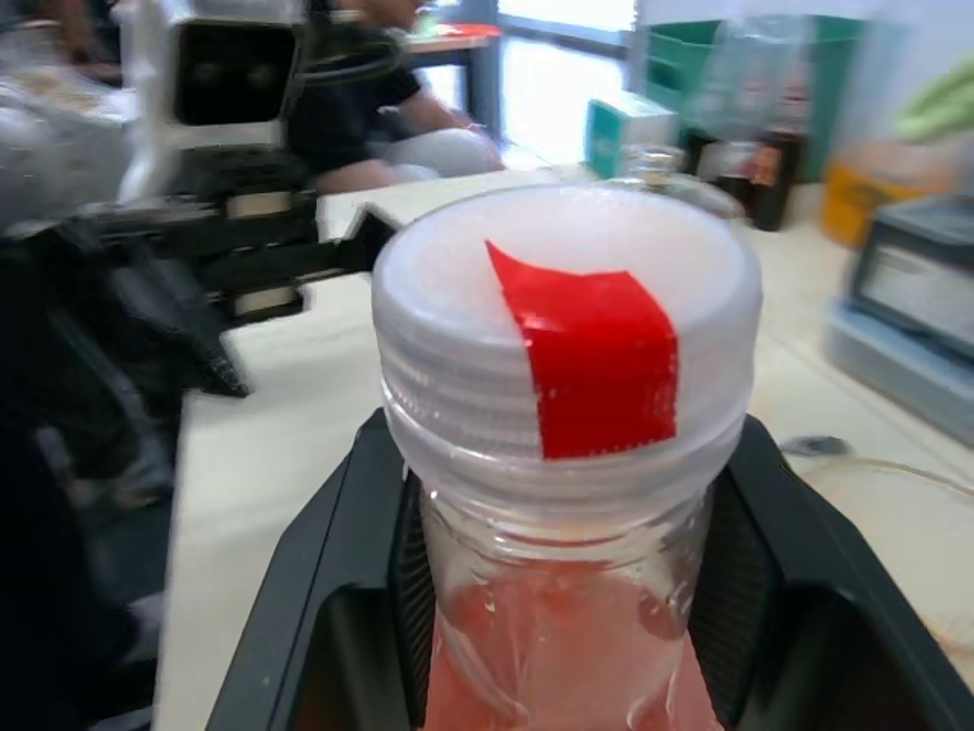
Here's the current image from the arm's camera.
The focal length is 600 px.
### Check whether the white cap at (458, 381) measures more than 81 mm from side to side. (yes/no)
no

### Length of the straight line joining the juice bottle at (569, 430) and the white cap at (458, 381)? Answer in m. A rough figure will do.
Around 0.01 m.

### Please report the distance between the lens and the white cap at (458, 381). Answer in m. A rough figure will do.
Depth: 0.06 m.

